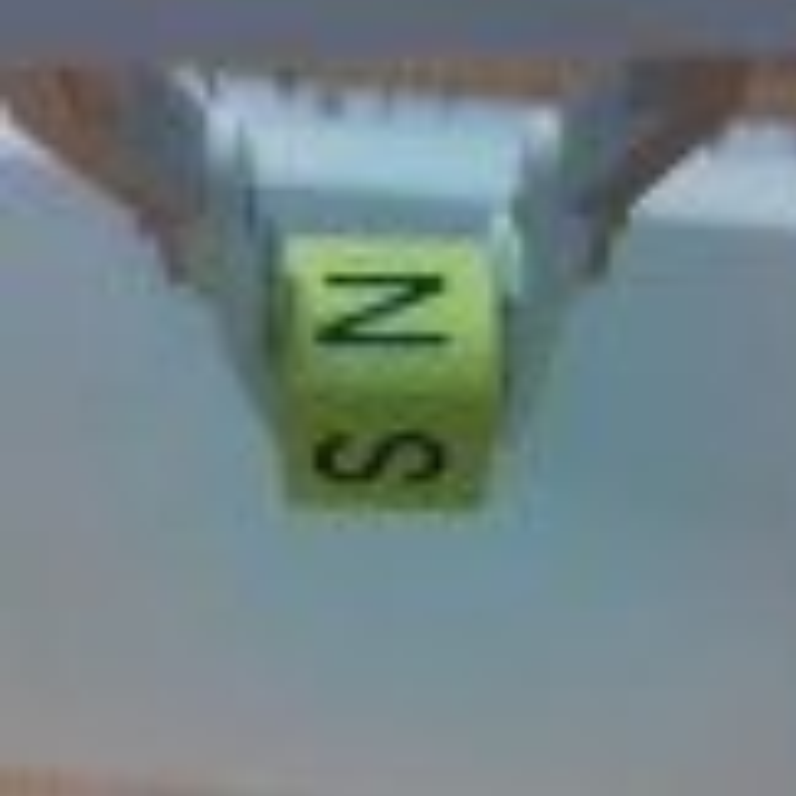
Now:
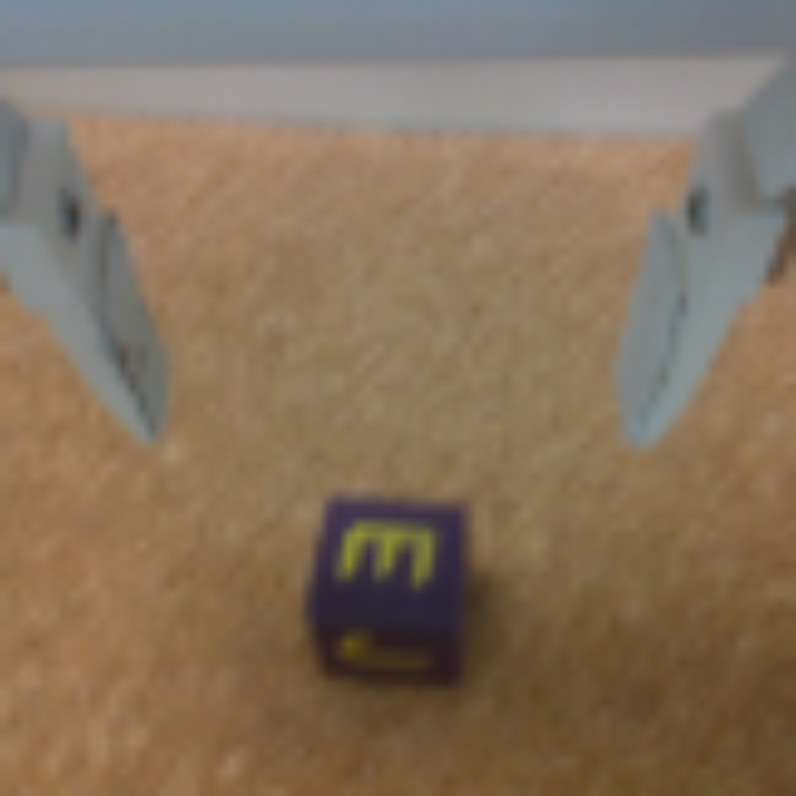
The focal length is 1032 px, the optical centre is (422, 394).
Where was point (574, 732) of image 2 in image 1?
out of view
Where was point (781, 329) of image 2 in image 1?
out of view
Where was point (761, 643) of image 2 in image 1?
out of view
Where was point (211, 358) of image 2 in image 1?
out of view
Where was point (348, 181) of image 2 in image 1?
out of view
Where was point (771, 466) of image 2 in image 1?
out of view
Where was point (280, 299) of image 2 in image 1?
out of view
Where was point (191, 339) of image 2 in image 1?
out of view
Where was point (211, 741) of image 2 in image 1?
out of view
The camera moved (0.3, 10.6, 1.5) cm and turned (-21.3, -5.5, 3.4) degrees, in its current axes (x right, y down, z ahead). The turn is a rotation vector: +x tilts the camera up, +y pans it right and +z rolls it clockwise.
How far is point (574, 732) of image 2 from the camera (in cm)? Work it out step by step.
Match in image 1: out of view, so can't triangulate
Estimated depth ≈ 26.1 cm
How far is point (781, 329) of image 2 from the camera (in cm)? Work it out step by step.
Match in image 1: out of view, so can't triangulate
Estimated depth ≈ 34.2 cm
